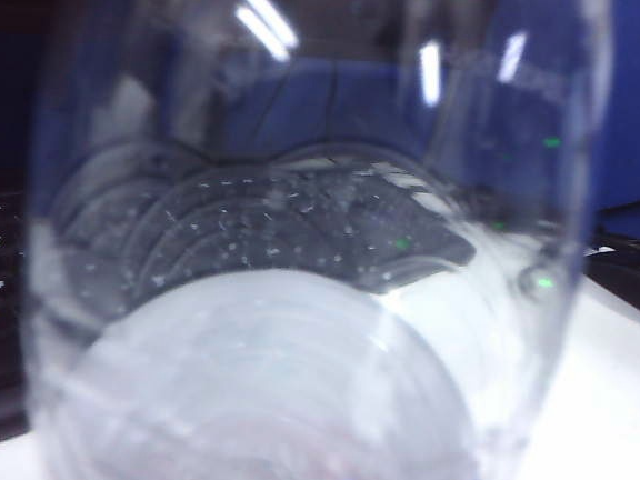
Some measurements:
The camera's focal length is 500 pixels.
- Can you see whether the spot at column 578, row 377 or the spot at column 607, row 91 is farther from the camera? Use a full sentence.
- Depth comparison of the spot at column 578, row 377 and the spot at column 607, row 91: the farther is the spot at column 607, row 91.
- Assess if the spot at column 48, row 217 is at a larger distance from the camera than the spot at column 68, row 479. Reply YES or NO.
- YES
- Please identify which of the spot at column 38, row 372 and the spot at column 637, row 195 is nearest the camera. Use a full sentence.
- Of the two, the spot at column 38, row 372 and the spot at column 637, row 195, the one nearest the camera is the spot at column 38, row 372.
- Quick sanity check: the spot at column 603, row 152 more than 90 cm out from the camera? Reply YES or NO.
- NO
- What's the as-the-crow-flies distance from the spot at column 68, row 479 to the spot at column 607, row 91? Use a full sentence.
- The actual distance between the spot at column 68, row 479 and the spot at column 607, row 91 is close to 62.3 cm.
